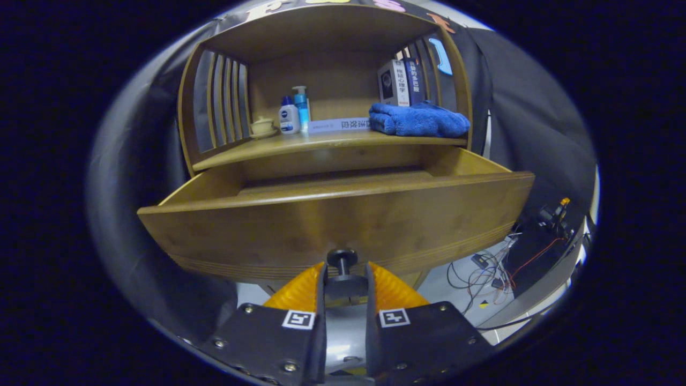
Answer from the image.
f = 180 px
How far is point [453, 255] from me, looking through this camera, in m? 0.177 meters
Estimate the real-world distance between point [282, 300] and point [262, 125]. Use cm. 51.4 centimeters
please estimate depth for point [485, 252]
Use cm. 84.3 centimeters
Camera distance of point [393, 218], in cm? 13.5 centimeters
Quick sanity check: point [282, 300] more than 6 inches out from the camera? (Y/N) N
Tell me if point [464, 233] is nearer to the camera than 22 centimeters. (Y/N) Y
